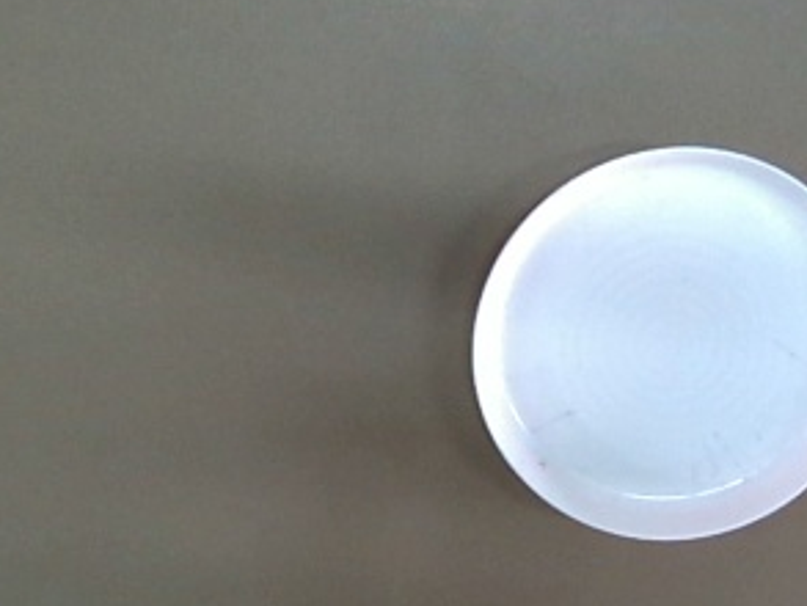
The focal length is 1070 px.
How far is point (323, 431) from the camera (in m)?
0.51
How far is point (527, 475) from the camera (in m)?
0.50
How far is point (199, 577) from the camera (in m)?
0.53
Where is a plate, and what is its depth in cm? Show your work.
Pixel: (678, 315)
Endpoints: (677, 150), (677, 538)
Span in pixels = 538 − 150 = 388 px
Actual span ≈ 18.2 cm
Distance = focal length × actual span ÷ span in pixels = 1070 × 18.2 ÷ 388 = 50.2 cm
